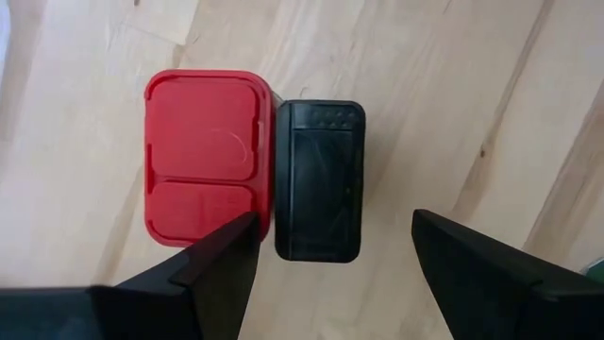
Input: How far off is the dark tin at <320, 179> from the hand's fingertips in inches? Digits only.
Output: 0.7
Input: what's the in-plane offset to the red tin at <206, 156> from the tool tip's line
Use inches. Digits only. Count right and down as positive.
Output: (-1.7, -1.0)
